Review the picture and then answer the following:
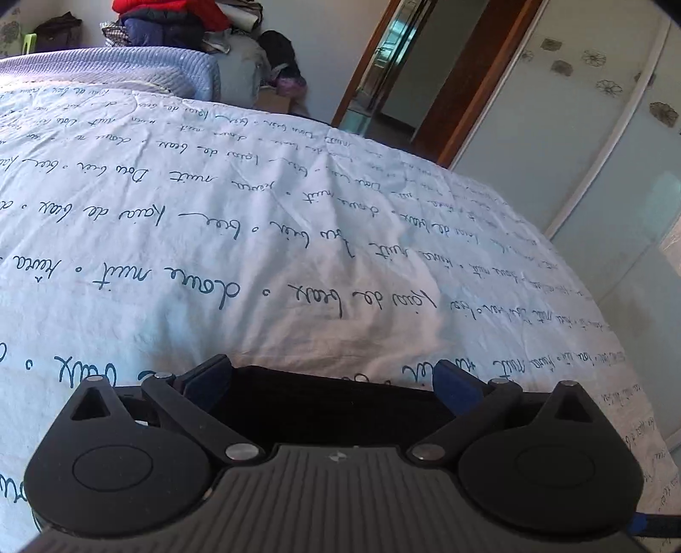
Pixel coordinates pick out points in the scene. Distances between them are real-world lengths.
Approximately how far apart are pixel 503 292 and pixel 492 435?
0.304 m

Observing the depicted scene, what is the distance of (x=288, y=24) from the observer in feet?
5.347

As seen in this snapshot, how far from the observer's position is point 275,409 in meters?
0.133

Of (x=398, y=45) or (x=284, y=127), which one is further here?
(x=398, y=45)

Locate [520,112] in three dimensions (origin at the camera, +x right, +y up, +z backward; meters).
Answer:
(0.771, 0.718, -1.008)

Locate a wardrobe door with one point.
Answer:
[596, 149]

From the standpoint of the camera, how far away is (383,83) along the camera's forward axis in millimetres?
3502

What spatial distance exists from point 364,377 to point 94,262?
0.178 metres

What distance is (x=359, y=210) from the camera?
31.9cm

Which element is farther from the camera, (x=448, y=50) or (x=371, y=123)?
(x=371, y=123)

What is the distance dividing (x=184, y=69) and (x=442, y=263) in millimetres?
852

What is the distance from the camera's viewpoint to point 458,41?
2.645 meters

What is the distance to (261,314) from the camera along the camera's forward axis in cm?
17.9

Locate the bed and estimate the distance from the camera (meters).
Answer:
(298, 238), 0.245 meters

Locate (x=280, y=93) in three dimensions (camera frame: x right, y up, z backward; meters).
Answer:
(-0.355, 1.235, -1.765)

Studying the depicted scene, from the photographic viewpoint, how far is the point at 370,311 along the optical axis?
21.7cm

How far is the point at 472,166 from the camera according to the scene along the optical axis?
4.301ft

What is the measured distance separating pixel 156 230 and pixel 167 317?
7.6 centimetres

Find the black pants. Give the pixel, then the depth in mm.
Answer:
[332,404], 142 mm

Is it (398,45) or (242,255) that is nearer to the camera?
(242,255)
